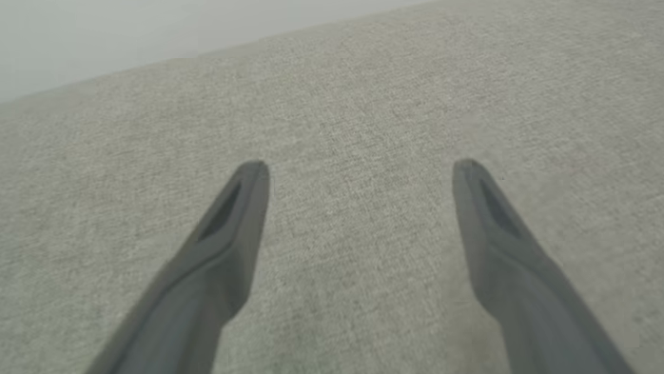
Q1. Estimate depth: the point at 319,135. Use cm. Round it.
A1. Approximately 21 cm.

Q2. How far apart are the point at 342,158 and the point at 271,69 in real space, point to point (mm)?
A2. 107 mm

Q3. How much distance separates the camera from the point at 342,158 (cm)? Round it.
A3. It's roughly 19 cm from the lens.

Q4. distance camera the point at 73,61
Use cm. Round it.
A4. That's 50 cm.

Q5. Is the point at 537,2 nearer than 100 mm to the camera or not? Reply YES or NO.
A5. NO

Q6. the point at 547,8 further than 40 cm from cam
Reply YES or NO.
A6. NO

